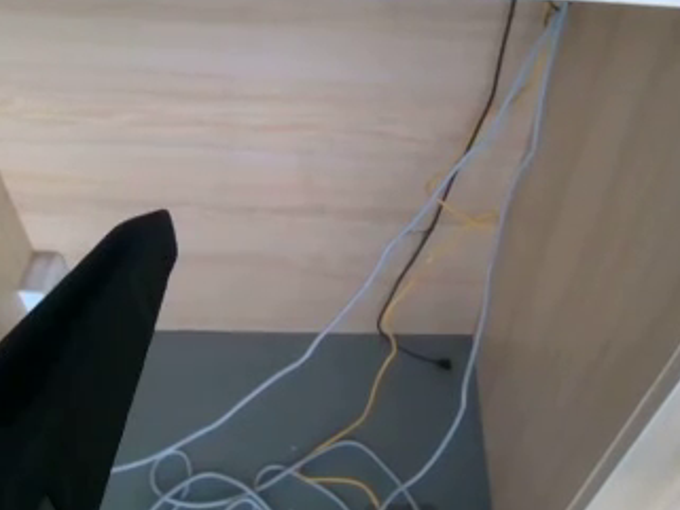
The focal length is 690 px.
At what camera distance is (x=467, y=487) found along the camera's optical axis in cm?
113.5

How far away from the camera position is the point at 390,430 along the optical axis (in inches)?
47.16

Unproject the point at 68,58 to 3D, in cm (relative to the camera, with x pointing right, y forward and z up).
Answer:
(-33.4, 92.2, 24.5)

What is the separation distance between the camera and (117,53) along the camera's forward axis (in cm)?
91.3

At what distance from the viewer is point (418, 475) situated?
45.17 inches

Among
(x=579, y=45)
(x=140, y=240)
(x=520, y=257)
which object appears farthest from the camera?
(x=520, y=257)

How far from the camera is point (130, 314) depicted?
10.6 centimetres

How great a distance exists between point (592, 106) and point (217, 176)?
0.546 m

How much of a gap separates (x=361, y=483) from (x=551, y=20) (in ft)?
2.468

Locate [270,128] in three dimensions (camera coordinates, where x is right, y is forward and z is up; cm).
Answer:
(-9.0, 98.4, 17.2)

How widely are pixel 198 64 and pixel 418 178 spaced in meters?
0.339

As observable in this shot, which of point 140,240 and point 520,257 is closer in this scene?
point 140,240

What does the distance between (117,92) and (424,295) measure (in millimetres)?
586

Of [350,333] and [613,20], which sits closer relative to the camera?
[613,20]

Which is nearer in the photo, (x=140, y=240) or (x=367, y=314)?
(x=140, y=240)

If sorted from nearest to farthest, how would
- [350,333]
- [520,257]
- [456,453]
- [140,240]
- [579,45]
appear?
[140,240] < [579,45] < [520,257] < [456,453] < [350,333]

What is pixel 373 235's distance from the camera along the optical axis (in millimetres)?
1125

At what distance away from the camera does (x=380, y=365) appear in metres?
1.275

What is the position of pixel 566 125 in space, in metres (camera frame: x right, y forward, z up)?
(0.266, 0.810, 0.150)

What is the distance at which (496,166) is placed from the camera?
3.237ft

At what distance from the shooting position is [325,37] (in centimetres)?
87.7

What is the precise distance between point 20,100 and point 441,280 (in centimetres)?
67.6

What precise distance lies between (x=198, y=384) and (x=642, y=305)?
0.853 meters
